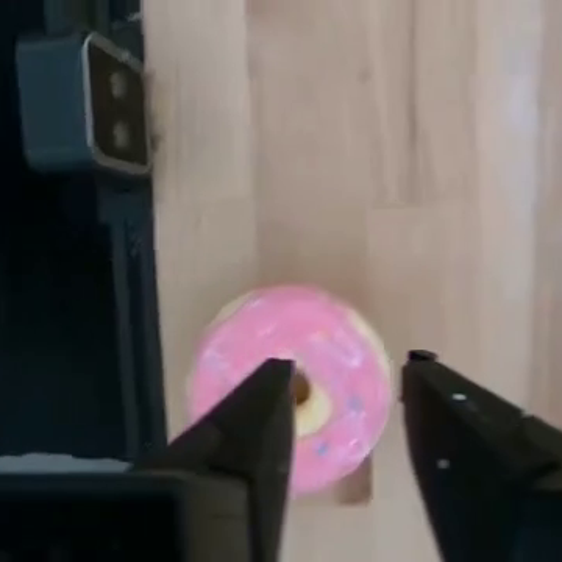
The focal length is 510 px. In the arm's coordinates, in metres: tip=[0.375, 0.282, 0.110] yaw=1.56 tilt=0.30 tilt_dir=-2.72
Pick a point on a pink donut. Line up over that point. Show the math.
Pink donut: pixel (288, 322)
Where the gripper would land: (355, 309)
Offset right in the picture ≈ -0.026 m
Offset up in the picture ≈ -0.004 m
Picture right, in the arm's axes = (cos(yaw), sin(yaw)) = (cos(1.56), sin(1.56)) = (0.011, 1.000)
Picture up, in the arm's axes = (-sin(yaw), cos(yaw)) = (-1.000, 0.011)
Move = offset right × picture right + offset up × picture up = -0.026 × (0.011, 1.000) + (-0.004) × (-1.000, 0.011) = (0.004, -0.026) m
Target = tip + move = (0.375, 0.282) + (0.004, -0.026) = (0.379, 0.256) m
Length of the move = √(0.004² + (-0.026)²) = 0.026 m
Lined up before the move (within 0.02 m)? 0.026 ≥ 0.02, so no
